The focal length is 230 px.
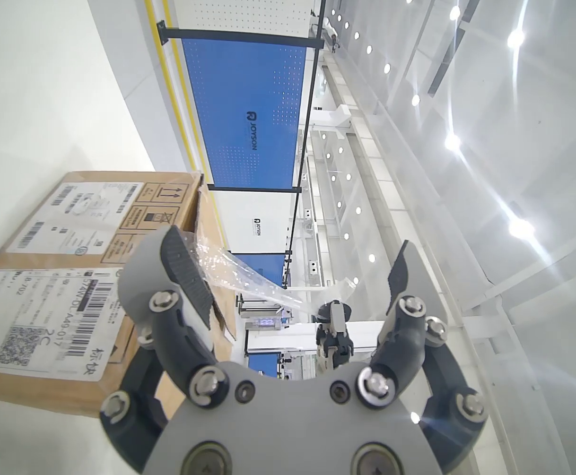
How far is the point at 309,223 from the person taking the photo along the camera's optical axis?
6913 millimetres

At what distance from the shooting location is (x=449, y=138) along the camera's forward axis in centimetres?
488.7

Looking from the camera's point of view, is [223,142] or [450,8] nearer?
[223,142]

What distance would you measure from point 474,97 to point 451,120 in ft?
2.175

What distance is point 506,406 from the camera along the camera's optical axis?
385.8 cm

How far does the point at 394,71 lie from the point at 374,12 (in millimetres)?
2351

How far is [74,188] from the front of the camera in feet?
0.815

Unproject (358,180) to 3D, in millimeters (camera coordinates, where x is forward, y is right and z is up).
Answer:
(7345, 2312, 1868)

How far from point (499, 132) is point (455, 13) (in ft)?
9.070

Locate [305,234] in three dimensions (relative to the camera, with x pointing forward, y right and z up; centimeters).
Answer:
(677.8, 54.1, 8.6)

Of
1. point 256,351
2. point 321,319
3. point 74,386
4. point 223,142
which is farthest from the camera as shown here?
point 256,351

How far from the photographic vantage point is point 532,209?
335.6 cm

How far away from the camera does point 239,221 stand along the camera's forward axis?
328.0 cm

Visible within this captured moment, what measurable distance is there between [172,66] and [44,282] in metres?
2.168

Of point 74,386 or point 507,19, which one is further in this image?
point 507,19

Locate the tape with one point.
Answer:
[251, 277]

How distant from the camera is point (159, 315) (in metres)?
0.072

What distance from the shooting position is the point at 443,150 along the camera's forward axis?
16.785ft
